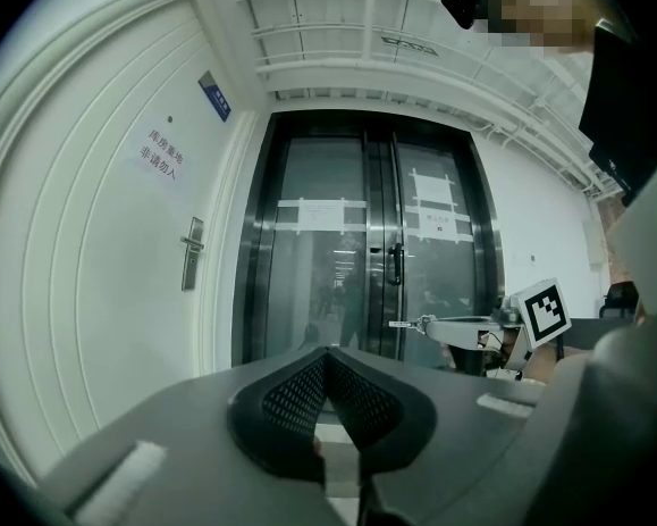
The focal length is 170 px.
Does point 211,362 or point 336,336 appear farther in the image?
point 336,336

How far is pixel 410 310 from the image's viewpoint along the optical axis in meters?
1.025

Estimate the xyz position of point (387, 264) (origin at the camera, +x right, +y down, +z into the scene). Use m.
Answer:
(0.382, 0.006, 1.073)

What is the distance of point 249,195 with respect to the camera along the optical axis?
3.474 feet

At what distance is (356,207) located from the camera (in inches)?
45.83

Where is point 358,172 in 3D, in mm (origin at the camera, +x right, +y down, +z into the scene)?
(225, -694, 1210)

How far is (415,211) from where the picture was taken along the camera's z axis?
112.3 centimetres

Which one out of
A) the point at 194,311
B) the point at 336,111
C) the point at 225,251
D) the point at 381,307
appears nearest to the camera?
the point at 194,311

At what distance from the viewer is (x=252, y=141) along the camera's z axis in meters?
0.969

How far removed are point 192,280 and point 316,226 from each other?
802 mm

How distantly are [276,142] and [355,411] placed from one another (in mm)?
1585

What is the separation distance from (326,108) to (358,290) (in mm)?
1486

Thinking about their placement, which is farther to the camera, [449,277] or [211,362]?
[449,277]

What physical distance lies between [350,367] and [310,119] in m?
1.765

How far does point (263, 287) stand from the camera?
1105mm

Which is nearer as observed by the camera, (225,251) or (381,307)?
(225,251)

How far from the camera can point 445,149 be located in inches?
47.94

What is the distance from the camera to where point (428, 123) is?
1139 millimetres

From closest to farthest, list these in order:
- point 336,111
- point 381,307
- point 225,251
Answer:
point 225,251 → point 381,307 → point 336,111

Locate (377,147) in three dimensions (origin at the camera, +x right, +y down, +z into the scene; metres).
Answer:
(0.390, -0.928, 1.195)

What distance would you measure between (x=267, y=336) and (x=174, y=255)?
0.768 metres

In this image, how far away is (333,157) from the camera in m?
1.234

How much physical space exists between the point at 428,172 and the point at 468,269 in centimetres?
82.0
